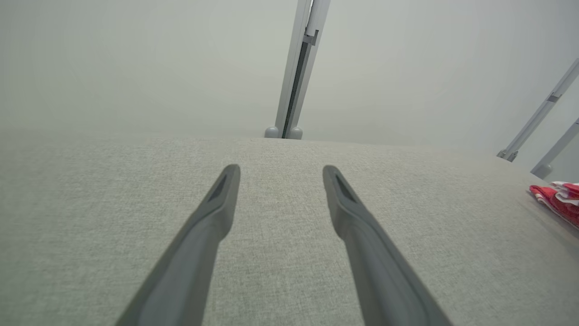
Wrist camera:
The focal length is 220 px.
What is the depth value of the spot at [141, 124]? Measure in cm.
about 53.7 cm
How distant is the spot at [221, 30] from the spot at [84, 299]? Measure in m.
about 0.497 m
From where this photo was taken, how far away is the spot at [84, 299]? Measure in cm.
about 12.0 cm
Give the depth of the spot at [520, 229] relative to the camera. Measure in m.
about 0.251 m
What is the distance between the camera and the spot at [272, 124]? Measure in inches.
about 25.0 in
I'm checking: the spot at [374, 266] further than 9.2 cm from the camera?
no
